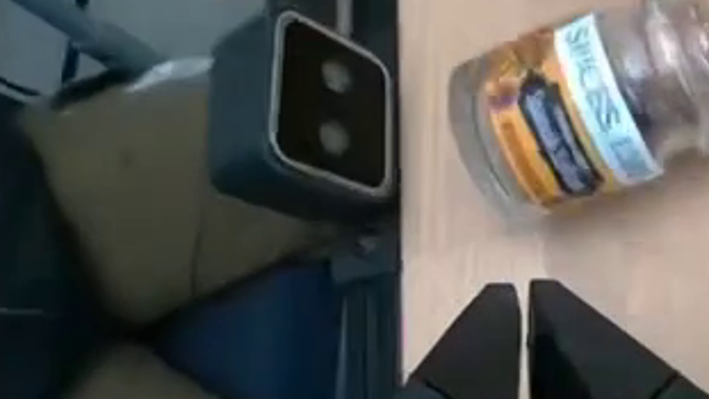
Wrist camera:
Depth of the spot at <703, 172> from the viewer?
6.4 inches
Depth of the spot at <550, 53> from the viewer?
5.8 inches
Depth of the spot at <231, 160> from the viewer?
7.4 inches
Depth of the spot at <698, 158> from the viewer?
6.4 inches
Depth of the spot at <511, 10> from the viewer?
8.2 inches
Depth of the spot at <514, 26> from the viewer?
8.1 inches
